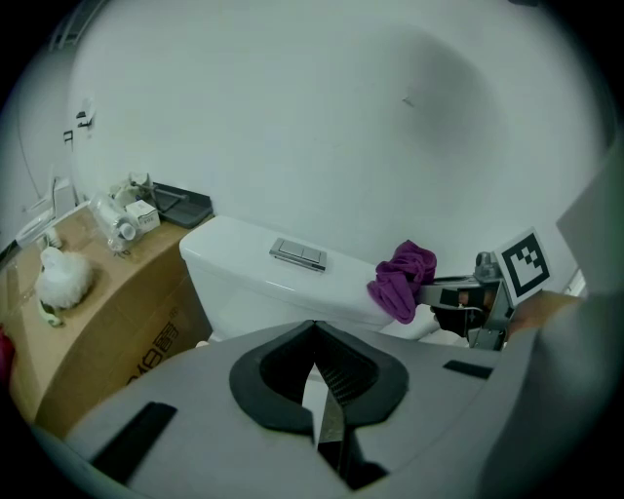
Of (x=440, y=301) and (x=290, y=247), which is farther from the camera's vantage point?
(x=290, y=247)

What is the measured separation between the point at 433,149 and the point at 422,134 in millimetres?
40

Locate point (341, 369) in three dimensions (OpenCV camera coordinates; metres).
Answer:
(0.017, 0.071, 0.070)

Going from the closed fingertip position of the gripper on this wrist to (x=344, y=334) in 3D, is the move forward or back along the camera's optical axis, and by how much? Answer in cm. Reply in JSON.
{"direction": "back", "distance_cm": 2.6}

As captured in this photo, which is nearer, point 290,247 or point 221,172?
point 290,247

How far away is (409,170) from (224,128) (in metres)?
0.437

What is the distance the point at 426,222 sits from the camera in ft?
1.032

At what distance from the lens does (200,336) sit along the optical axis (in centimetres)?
44.8

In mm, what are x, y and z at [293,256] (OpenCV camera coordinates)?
(-27, 13, 222)

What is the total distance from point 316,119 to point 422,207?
0.309 meters

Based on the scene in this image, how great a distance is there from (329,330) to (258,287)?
0.134 metres

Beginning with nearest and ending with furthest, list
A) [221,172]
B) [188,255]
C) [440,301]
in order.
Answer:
[440,301], [188,255], [221,172]

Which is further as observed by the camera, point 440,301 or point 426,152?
point 426,152

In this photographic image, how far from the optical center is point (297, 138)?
0.266m

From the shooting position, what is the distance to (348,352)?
66mm

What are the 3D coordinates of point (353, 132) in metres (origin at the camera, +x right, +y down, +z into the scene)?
(0.084, -0.234, 0.244)

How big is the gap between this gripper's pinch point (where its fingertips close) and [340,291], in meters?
0.107

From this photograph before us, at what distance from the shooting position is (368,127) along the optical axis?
234 millimetres

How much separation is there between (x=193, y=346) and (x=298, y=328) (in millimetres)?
628

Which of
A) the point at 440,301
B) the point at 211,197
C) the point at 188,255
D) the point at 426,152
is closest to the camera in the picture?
the point at 440,301

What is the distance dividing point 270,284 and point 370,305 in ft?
0.488

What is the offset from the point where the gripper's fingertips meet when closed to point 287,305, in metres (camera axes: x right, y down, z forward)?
(-0.044, 0.031, 0.097)

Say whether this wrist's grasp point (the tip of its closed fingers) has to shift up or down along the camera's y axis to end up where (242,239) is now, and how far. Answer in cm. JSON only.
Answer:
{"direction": "up", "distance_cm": 6.9}

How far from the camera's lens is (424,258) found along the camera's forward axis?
0.172 meters

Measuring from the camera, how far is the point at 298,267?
0.728 feet

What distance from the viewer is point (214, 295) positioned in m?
0.240

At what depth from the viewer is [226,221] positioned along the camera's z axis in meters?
0.263
